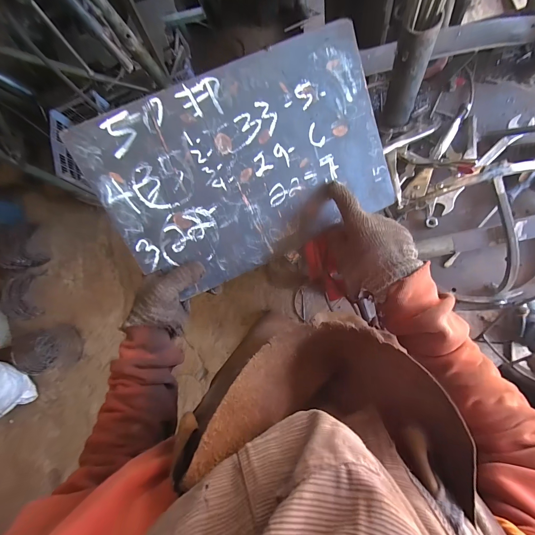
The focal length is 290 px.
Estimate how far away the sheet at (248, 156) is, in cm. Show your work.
Edge pixels: (108, 215), (372, 104)
Actual size ~ 39.4 cm
Size in pixels = sqrt((372 - 108)**2 + (215 - 104)**2) = 286 px
Depth = focal length * actual size / size in pixels = 290 * 39.4 / 286 = 40.0 cm
